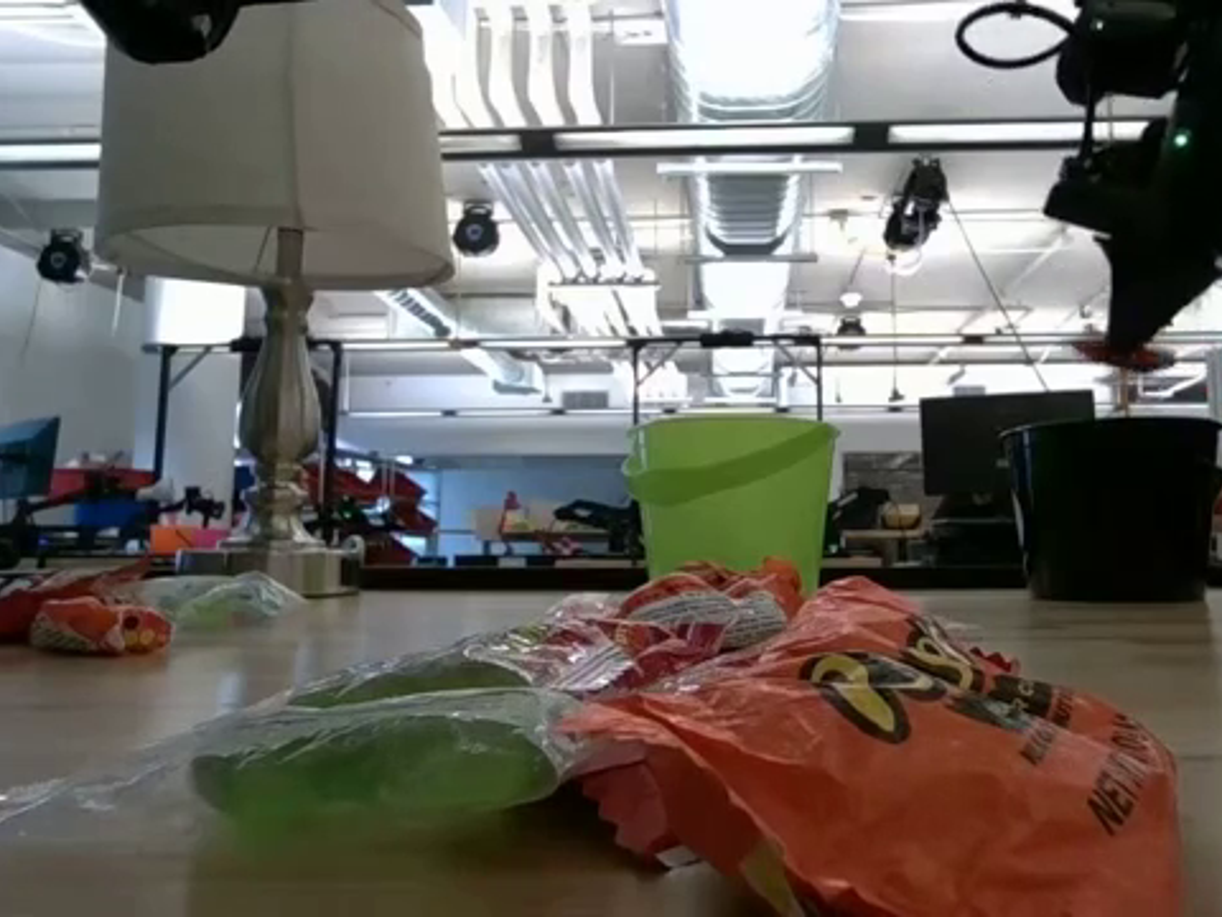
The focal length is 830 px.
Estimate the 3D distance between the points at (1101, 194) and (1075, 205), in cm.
1.7
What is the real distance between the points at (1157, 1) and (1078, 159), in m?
0.098
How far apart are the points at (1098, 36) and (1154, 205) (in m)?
0.133
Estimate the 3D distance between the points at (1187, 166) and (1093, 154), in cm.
6.1
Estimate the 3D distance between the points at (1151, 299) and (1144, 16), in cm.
17.3
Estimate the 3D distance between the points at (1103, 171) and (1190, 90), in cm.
6.7
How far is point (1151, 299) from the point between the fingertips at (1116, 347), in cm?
4.6
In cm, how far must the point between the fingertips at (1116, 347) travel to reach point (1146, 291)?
5.1
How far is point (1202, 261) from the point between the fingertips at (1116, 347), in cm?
7.4
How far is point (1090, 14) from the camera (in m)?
0.535
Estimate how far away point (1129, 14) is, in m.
0.521
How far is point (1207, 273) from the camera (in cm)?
53.5
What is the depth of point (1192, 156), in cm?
50.3
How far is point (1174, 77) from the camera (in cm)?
53.1
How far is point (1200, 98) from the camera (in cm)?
49.7
